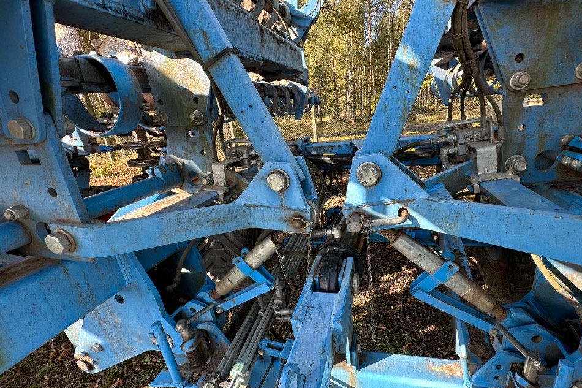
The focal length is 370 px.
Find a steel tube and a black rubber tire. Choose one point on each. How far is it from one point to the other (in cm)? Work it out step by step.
Steel tube: pixel (436, 263), depth: about 96.3 cm
Black rubber tire: pixel (504, 271), depth: about 156.4 cm
Gap in the image plane: about 49.1 cm
Depth gap = 156.4 - 96.3 = 60.1 cm
Straight-line distance = sqrt(gap in the image plane^2 + depth gap^2) = sqrt(49.1^2 + 60.1^2) = 77.6 cm
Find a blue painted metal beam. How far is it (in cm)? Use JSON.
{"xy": [196, 220], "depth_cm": 85.4}
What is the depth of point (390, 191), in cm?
85.6
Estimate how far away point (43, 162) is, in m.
0.772
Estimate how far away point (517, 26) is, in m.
1.082
